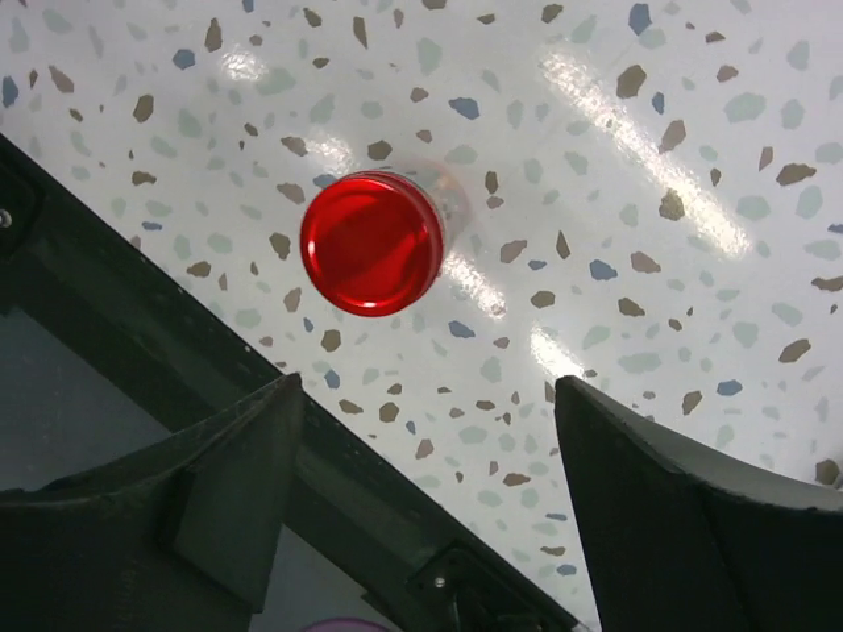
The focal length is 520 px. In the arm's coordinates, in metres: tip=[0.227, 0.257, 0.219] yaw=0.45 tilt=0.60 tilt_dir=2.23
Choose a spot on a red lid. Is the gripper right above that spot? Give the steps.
Red lid: pixel (372, 244)
Spot straight below the gripper: (474, 260)
Error right in the image: about -0.036 m
Error up in the image: about 0.029 m
Image right, in the arm's axes = (cos(yaw), sin(yaw)) = (cos(0.45), sin(0.45)) = (0.900, 0.435)
Image up, in the arm's axes = (-sin(yaw), cos(yaw)) = (-0.435, 0.900)
Move = error right * image right + error up * image up = -0.036 * (0.900, 0.435) + 0.029 * (-0.435, 0.900) = (-0.045, 0.010) m
Goal = tip + move = (0.227, 0.257) + (-0.045, 0.010) = (0.182, 0.267) m
Length of the move = sqrt((-0.045)^2 + 0.010^2) = 0.046 m
Lined up (within 0.02 m)? 0.046 >= 0.02, so no
